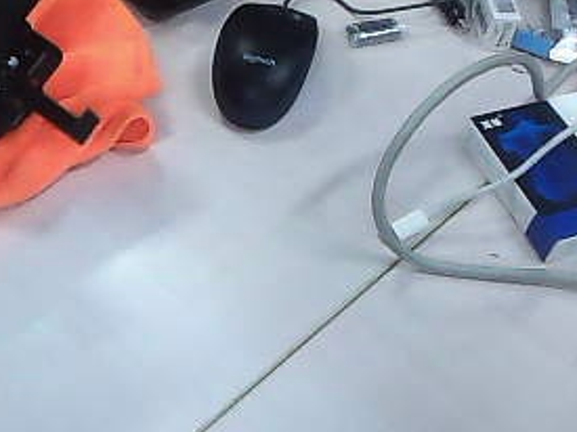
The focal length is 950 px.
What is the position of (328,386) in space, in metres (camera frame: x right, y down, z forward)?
(0.020, 0.086, 0.492)

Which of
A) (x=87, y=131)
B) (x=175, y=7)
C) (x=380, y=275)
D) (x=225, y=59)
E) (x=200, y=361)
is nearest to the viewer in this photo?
(x=87, y=131)

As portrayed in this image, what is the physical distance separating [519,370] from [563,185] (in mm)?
116

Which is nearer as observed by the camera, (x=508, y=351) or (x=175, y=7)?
(x=508, y=351)

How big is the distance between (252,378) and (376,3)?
0.314 meters

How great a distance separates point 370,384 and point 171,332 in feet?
0.344

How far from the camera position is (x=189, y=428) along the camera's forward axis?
0.467m

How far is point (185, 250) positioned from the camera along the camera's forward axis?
20.86 inches

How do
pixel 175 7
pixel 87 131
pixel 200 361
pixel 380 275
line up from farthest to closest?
1. pixel 175 7
2. pixel 380 275
3. pixel 200 361
4. pixel 87 131

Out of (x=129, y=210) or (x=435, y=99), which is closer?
(x=129, y=210)

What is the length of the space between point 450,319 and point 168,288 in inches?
5.96

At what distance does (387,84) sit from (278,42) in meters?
0.084

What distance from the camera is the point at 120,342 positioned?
0.489m

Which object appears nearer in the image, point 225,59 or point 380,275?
point 380,275

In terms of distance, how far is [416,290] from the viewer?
536mm

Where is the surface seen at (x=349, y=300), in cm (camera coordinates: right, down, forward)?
(3.2, 4.6, 52.6)

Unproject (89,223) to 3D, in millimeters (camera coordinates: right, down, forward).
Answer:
(-112, 4, 532)

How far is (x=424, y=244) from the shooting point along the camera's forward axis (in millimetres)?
556

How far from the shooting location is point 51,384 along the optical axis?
1.542 ft

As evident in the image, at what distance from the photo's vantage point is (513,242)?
564mm

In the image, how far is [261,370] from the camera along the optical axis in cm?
49.2

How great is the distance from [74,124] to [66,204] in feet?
0.320

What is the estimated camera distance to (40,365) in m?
0.475
